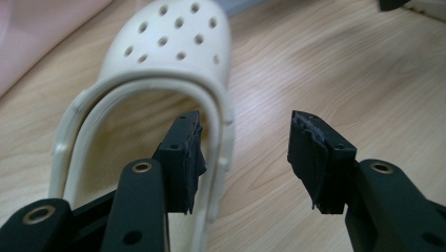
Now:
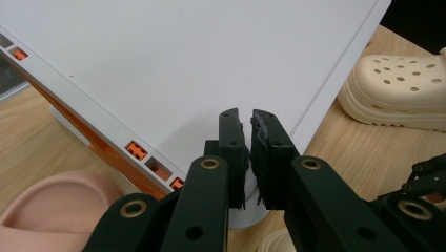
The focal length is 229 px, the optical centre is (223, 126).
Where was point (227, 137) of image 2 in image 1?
on the gripper
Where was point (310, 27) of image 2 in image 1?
out of view
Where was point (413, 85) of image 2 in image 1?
out of view
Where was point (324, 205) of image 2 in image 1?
on the gripper
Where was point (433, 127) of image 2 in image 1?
out of view
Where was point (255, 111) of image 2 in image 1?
on the gripper
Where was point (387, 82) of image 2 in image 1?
out of view
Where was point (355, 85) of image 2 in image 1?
out of view
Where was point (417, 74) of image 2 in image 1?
out of view
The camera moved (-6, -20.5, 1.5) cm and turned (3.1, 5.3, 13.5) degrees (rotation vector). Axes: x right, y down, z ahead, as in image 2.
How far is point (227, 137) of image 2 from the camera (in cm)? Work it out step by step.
Same point in image 1: it moves with the camera, so can't triangulate
Depth by eye ≈ 8.2 cm
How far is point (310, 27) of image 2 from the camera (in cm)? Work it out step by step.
Same point in image 1: out of view, so can't triangulate
Depth by eye ≈ 16.1 cm
